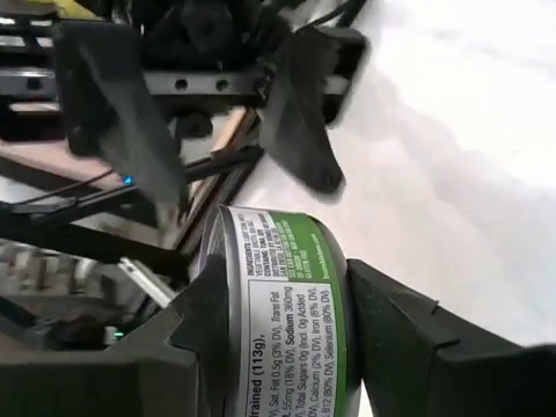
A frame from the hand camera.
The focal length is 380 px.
Query: Say the depth of the tin located at column 278, row 313. Tell me briefly.
Result: About 86 mm.
Query: How far from the tin located at column 278, row 313 is the spot at column 315, row 55? Tell me briefly.
Result: About 123 mm.
Query: Now find how far the spot at column 401, row 356 is from the spot at column 293, row 71. Tell me briefly.
Result: Looks like 126 mm.
Query: I want to know how far the spot at column 293, row 71 is from the camera. Tell me briefly.
Result: Roughly 162 mm.
